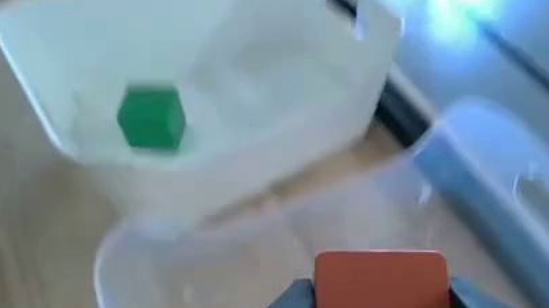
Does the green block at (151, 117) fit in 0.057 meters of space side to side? Yes.
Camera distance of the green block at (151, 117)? 10.9 inches.
